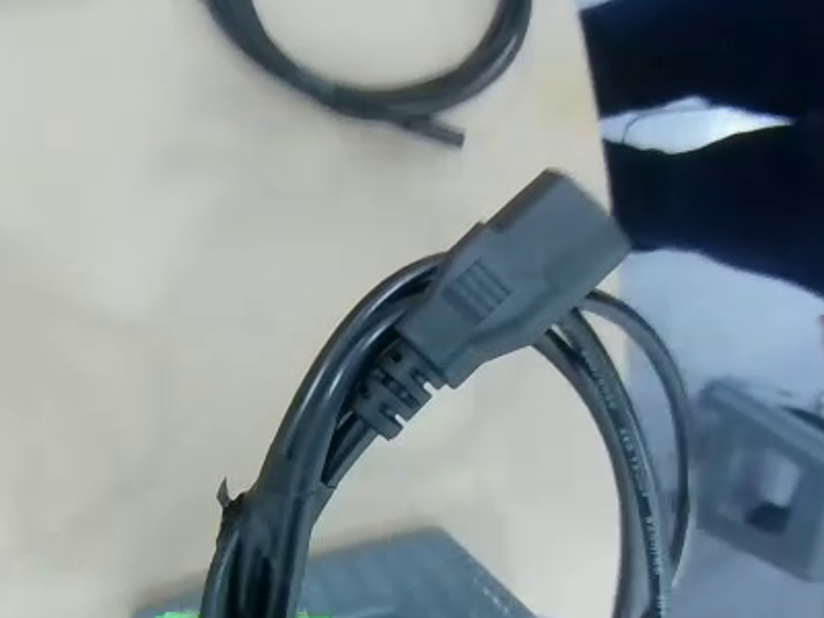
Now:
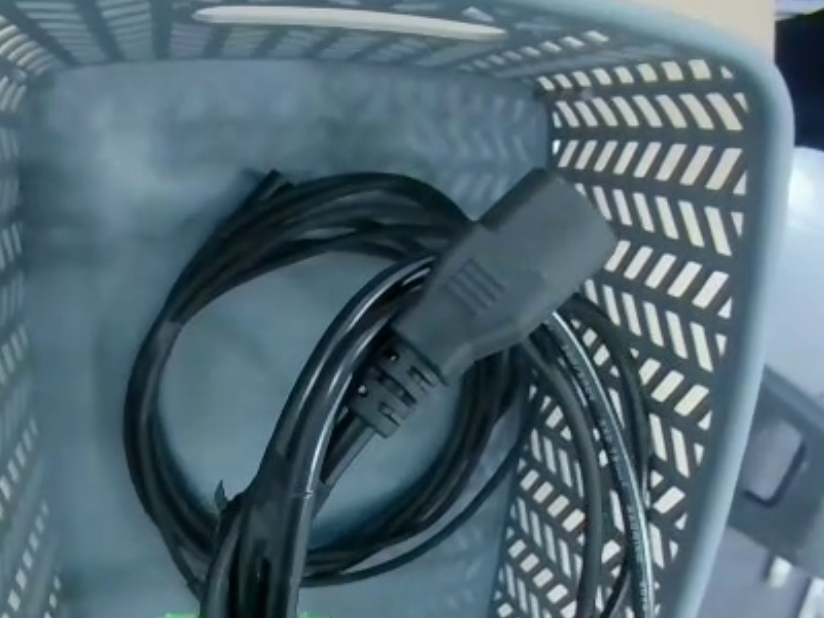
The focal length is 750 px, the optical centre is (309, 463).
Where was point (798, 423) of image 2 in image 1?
[788, 451]
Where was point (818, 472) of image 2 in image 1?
[814, 496]
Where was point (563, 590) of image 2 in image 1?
out of view
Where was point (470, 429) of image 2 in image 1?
out of view
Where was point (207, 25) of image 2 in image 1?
out of view
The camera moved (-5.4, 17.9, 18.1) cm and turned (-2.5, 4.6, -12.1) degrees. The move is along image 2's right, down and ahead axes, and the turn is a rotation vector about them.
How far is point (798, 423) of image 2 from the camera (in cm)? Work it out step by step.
Same point in image 1: (788, 451)
Lens distortion: too large to triangulate
Estimated depth ≈ 113.6 cm
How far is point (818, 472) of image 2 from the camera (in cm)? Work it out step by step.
Same point in image 1: (814, 496)
Lens distortion: too large to triangulate
Estimated depth ≈ 108.5 cm
